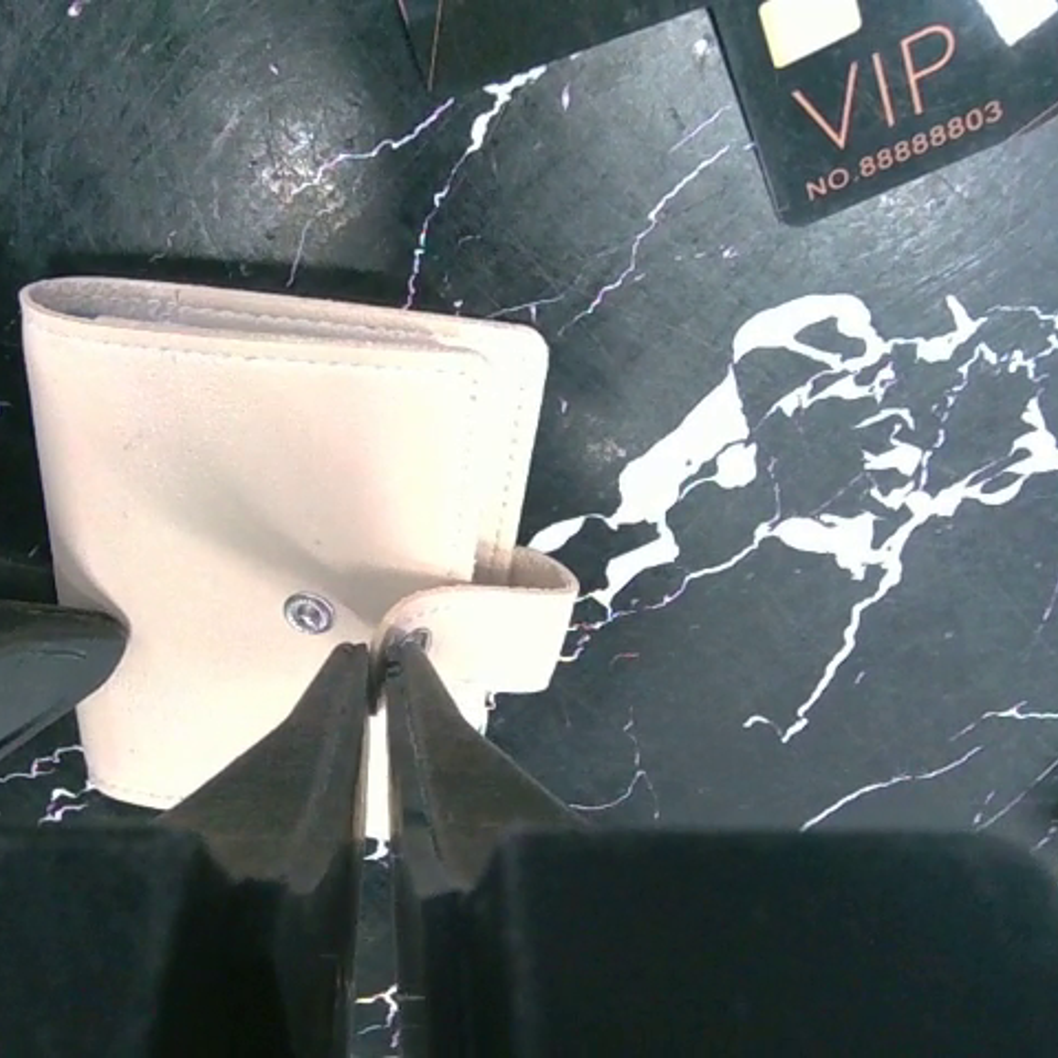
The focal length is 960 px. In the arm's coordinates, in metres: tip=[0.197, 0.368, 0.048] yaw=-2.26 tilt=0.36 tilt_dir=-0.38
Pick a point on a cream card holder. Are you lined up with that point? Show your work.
Cream card holder: pixel (285, 439)
Where the gripper would land: (383, 618)
Offset right in the image ≈ -0.015 m
Offset up in the image ≈ 0.032 m
Image right, in the arm's axes = (cos(yaw), sin(yaw)) = (cos(-2.26), sin(-2.26)) = (-0.636, -0.772)
Image up, in the arm's axes = (-sin(yaw), cos(yaw)) = (0.772, -0.636)
Move = offset right * image right + offset up * image up = -0.015 * (-0.636, -0.772) + 0.032 * (0.772, -0.636) = (0.034, -0.009) m
New position = tip + move = (0.197, 0.368) + (0.034, -0.009) = (0.231, 0.359) m
Distance to move = sqrt(0.034^2 + (-0.009)^2) = 0.035 m
Lined up (within 0.02 m)? 0.035 >= 0.02, so no
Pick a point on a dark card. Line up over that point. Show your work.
Dark card: pixel (889, 87)
Where the gripper would land: (383, 618)
Offset right in the image ≈ 0.067 m
Offset up in the image ≈ 0.080 m
Image right, in the arm's axes = (cos(yaw), sin(yaw)) = (cos(-2.26), sin(-2.26)) = (-0.636, -0.772)
Image up, in the arm's axes = (-sin(yaw), cos(yaw)) = (0.772, -0.636)
Move = offset right * image right + offset up * image up = 0.067 * (-0.636, -0.772) + 0.080 * (0.772, -0.636) = (0.019, -0.103) m
New position = tip + move = (0.197, 0.368) + (0.019, -0.103) = (0.216, 0.265) m
Distance to move = sqrt(0.019^2 + (-0.103)^2) = 0.105 m
Already lined up (within 0.02 m)? 0.105 >= 0.02, so no
